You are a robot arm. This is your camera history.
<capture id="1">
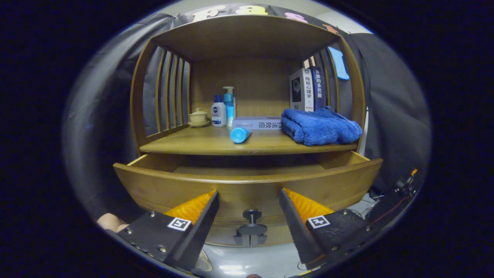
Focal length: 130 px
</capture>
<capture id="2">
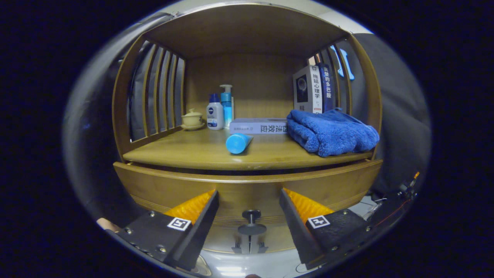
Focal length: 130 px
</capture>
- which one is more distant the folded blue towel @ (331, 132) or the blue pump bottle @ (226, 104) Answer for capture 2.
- the blue pump bottle
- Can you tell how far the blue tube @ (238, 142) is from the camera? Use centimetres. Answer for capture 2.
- 18.8 centimetres
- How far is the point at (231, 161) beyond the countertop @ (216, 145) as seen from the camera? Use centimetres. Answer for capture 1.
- 15.7 centimetres
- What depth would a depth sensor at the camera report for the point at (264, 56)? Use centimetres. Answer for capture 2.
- 40.6 centimetres
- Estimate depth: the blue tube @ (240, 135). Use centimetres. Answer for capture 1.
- 24.3 centimetres
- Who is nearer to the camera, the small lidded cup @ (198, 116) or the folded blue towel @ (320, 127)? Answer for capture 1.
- the folded blue towel
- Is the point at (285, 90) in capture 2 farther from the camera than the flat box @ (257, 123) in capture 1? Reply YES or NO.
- YES
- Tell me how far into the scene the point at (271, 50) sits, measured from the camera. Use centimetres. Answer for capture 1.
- 37.0 centimetres
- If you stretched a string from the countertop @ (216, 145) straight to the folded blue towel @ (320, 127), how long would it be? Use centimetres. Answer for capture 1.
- 21.0 centimetres
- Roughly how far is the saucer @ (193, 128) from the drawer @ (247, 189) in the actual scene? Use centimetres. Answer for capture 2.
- 34.4 centimetres
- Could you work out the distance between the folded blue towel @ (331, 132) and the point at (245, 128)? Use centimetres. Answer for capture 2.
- 22.3 centimetres
